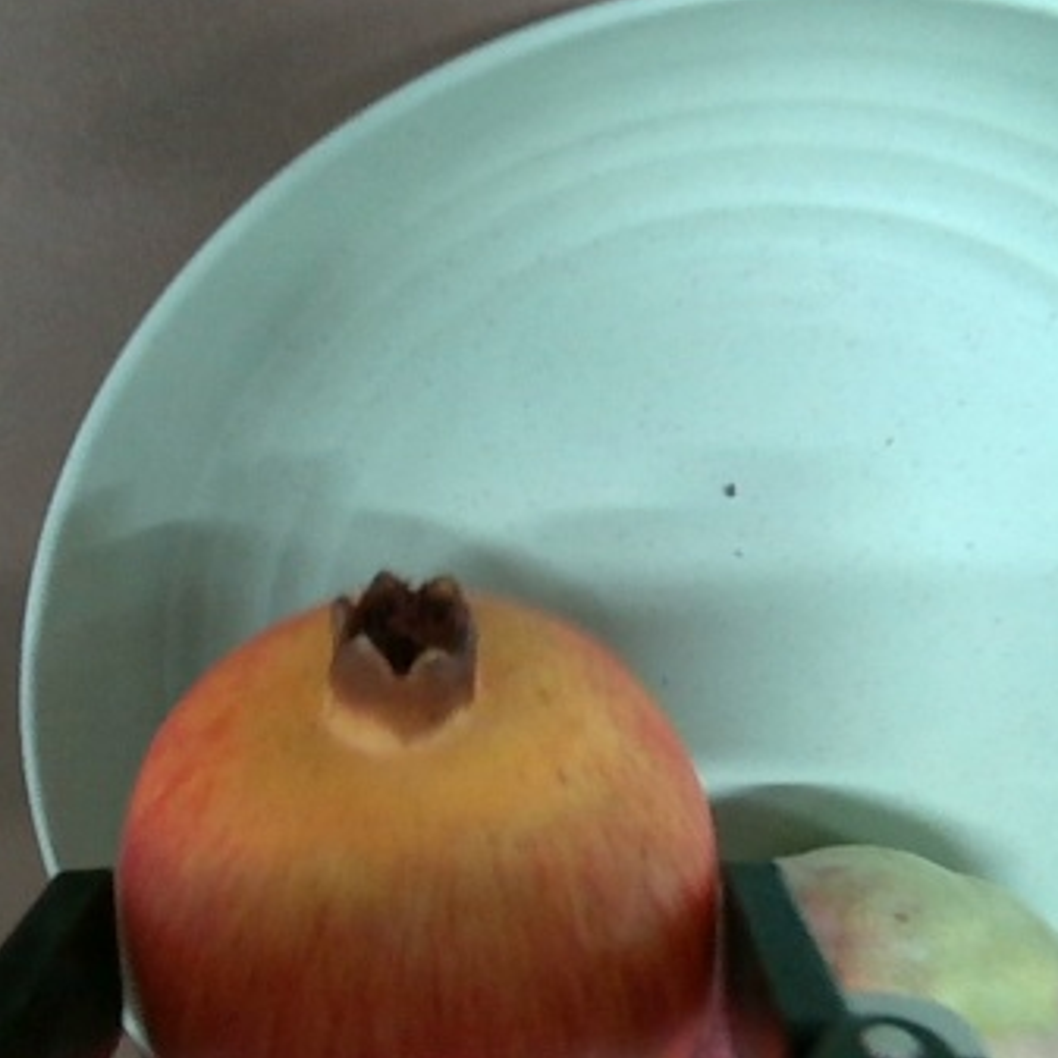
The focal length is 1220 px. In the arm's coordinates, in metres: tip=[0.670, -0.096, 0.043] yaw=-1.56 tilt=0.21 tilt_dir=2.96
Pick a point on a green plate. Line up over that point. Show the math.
Green plate: pixel (996, 491)
Where the gripper would land: (442, 746)
Offset right in the picture ~ 0.085 m
Offset up in the picture ~ 0.045 m
Picture right, in the arm's axes = (cos(yaw), sin(yaw)) = (cos(-1.56), sin(-1.56)) = (0.011, -1.000)
Picture up, in the arm's axes = (-sin(yaw), cos(yaw)) = (1.000, 0.011)
Move = offset right * picture right + offset up * picture up = 0.085 * (0.011, -1.000) + 0.045 * (1.000, 0.011) = (0.046, -0.085) m
New position = tip + move = (0.670, -0.096) + (0.046, -0.085) = (0.716, -0.181) m
Length of the move = sqrt(0.046**2 + (-0.085)**2) = 0.097 m
Lined up before the move (within 0.02 m)? 0.097 >= 0.02, so no
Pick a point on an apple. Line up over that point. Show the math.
Apple: pixel (419, 915)
Where the gripper would land: (442, 746)
Offset right in the picture ~ 0.005 m
Offset up in the picture ~ 0.032 m, ignoring height (the point only appears below the landing spot because of the viewpoint)
Picture right, in the arm's axes = (cos(yaw), sin(yaw)) = (cos(-1.56), sin(-1.56)) = (0.011, -1.000)
Picture up, in the arm's axes = (-sin(yaw), cos(yaw)) = (1.000, 0.011)
Move = offset right * picture right + offset up * picture up = 0.005 * (0.011, -1.000) + 0.032 * (1.000, 0.011) = (0.032, -0.005) m
New position = tip + move = (0.670, -0.096) + (0.032, -0.005) = (0.702, -0.101) m
Length of the move = sqrt(0.032**2 + (-0.005)**2) = 0.032 m
Lined up before the move (within 0.02 m)? 0.032 >= 0.02, so no
